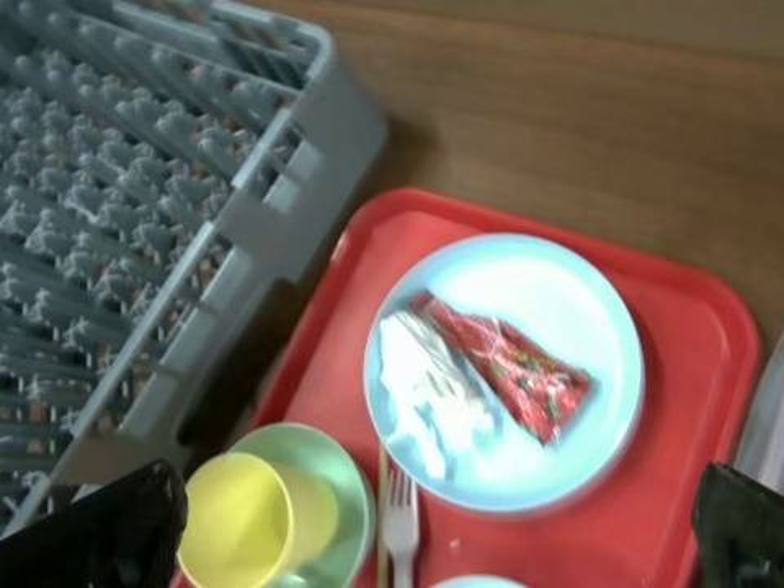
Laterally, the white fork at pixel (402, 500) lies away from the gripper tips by 0.026 m to the left.
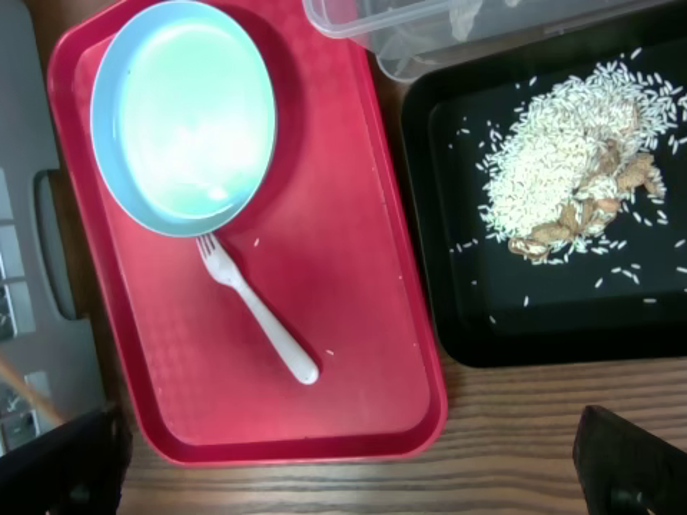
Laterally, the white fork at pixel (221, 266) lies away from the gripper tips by 0.111 m to the left.
